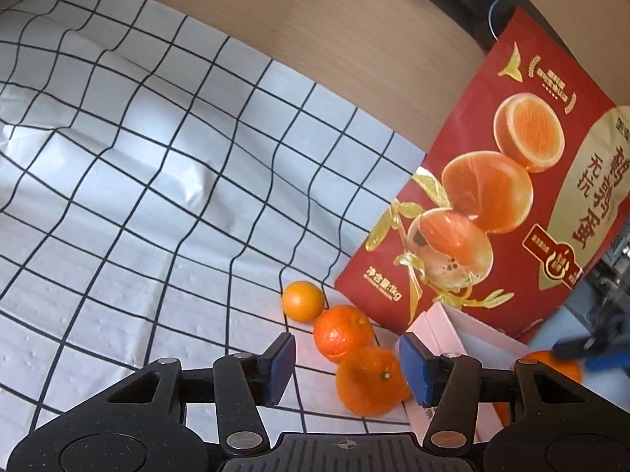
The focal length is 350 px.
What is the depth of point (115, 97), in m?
0.205
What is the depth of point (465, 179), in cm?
28.9
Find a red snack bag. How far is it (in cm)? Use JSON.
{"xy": [531, 177], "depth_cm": 28.0}
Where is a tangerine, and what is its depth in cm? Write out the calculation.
Position in the image: (343, 329)
Opposite edges: (316, 346), (367, 316)
Span in pixels = sqrt((367 - 316)^2 + (346 - 316)^2) = 59 px
True span: about 4.4 cm
Distance from the camera = focal length * true span / span in pixels = 350 * 4.4 / 59 = 26.1 cm
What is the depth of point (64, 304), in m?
0.144
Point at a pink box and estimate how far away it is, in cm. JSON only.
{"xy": [443, 329], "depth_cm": 26.0}
